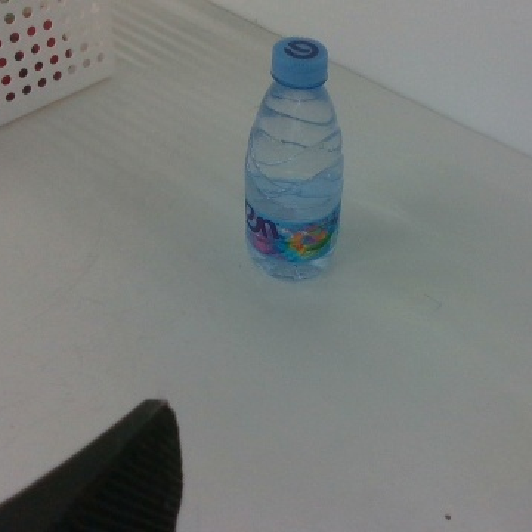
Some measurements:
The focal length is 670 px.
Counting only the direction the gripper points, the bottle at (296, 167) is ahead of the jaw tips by 0.303 metres.
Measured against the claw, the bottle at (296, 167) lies left.
